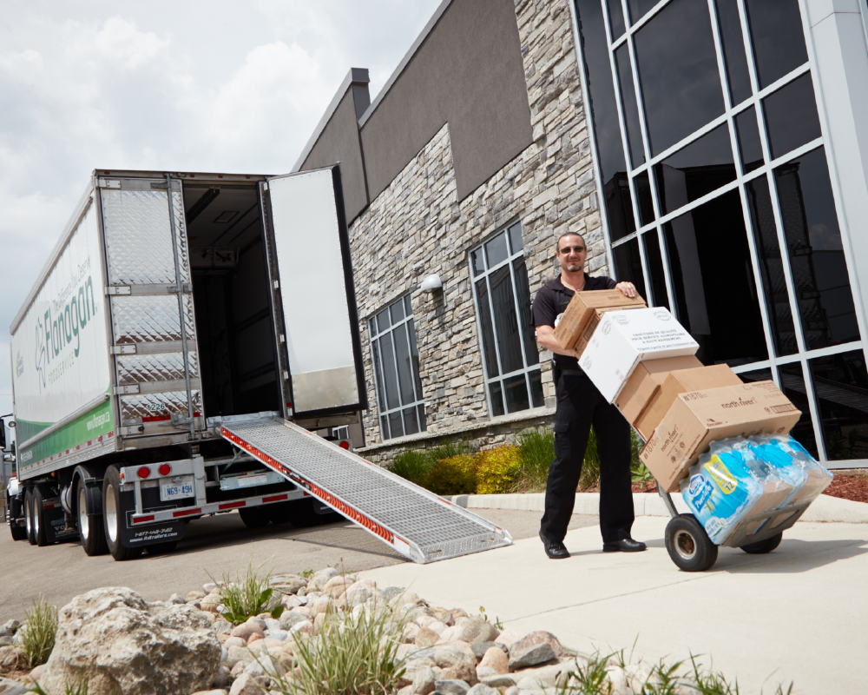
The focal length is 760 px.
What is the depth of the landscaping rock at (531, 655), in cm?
268.0
